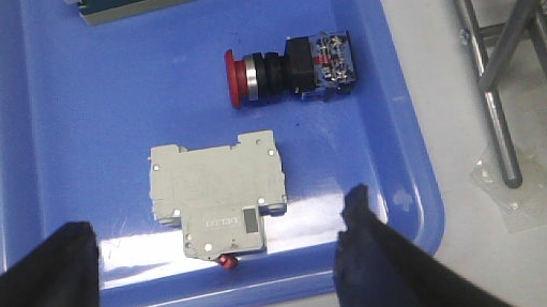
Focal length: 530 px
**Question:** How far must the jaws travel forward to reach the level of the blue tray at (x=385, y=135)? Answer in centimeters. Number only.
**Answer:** 18.8

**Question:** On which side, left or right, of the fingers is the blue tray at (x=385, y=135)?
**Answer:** right

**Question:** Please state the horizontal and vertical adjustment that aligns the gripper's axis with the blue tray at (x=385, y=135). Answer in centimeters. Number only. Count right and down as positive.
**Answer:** [10.1, 3.6]

